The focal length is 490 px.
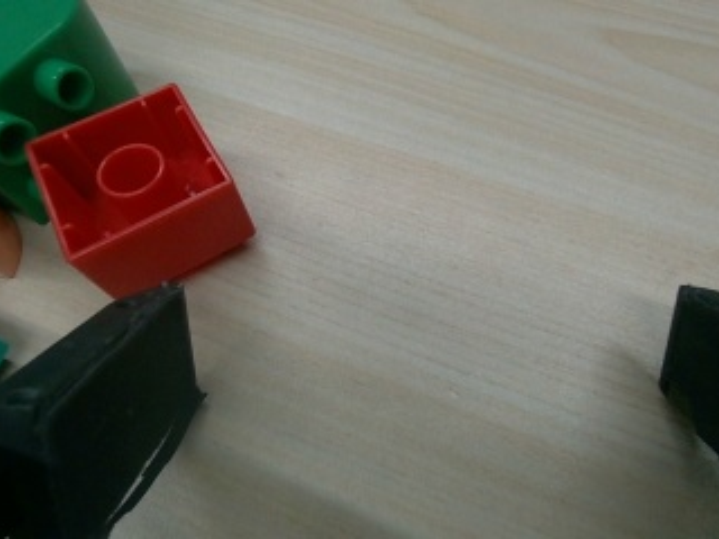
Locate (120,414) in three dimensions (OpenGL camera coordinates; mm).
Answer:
(-31, -19, -65)

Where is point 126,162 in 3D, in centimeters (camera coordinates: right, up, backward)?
(-4.7, 2.2, -10.1)

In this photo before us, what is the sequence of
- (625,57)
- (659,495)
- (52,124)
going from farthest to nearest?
(625,57) → (52,124) → (659,495)

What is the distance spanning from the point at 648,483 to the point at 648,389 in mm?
18

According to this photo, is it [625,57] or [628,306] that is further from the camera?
[625,57]

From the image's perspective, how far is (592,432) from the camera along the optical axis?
0.091 metres

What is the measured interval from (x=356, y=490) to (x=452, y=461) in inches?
0.73

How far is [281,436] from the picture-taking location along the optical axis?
9.4 centimetres

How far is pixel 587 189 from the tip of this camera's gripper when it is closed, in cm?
4.9

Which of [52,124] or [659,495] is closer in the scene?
[659,495]

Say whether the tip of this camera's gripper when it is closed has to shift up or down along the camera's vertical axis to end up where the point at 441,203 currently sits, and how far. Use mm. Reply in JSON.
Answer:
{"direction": "up", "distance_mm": 22}

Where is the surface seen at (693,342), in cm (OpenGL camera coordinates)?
(5.3, -1.2, -7.4)

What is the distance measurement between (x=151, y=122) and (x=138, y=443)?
0.068m

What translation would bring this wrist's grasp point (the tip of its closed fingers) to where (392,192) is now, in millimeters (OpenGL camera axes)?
(-6, 25, -7)

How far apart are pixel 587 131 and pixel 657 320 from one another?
5.3 centimetres

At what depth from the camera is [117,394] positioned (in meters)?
0.064

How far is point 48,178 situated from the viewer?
0.095 metres

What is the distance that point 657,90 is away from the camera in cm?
13.0

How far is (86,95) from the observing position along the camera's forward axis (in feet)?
0.350

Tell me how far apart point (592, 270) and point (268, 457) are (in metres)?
0.079

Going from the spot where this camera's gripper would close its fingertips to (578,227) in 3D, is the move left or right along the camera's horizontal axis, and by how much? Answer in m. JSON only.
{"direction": "right", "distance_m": 0.037}

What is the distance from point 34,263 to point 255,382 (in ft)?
0.197

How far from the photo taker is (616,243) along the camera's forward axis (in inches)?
4.31

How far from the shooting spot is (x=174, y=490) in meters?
0.091

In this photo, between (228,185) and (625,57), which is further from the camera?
(625,57)

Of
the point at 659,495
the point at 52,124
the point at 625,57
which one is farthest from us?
the point at 625,57

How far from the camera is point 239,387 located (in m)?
0.099
